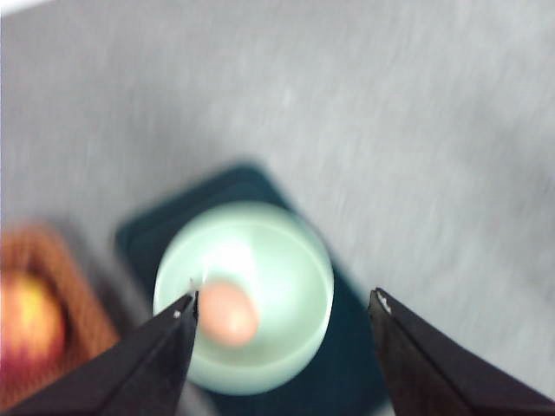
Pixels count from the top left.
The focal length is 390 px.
How far back from the lens is the surface at x=377, y=382 in cm? Answer in JSON.
Answer: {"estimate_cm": 34.0}
What distance is the surface at x=199, y=379 from the camera at in cm? Answer in JSON.
Answer: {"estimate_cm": 32.7}
How far back from the lens is the surface at x=486, y=256 in cm? Answer in JSON.
Answer: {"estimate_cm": 40.3}
Check: the surface at x=88, y=275 nearer than 60 cm to camera? Answer in JSON.
Answer: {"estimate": true}
Give me the direct distance from the surface at x=88, y=275 to the surface at x=225, y=395. (Unit: cm) Answer in JSON.
Answer: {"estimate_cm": 16.0}
Between the surface at x=486, y=256 and the surface at x=101, y=343, how far is it in cm? Answer in JSON.
Answer: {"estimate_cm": 35.8}
